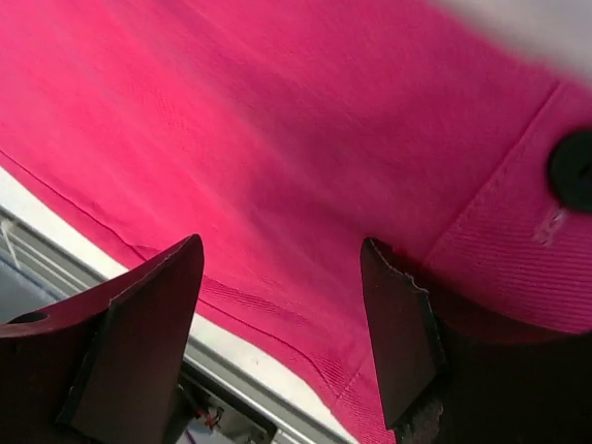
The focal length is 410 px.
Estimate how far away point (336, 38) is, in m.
0.12
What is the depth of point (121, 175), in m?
0.21
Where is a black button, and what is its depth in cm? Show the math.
Location: (588, 164)
Endpoints: (587, 129), (587, 212)
Size in the image = 212 - 129 = 83 px
True size: about 2.2 cm
Depth = focal length * true size / size in the image = 410 * 2.2 / 83 = 10.9 cm
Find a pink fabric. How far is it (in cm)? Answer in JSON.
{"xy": [273, 102], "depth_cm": 14.5}
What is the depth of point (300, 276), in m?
0.18
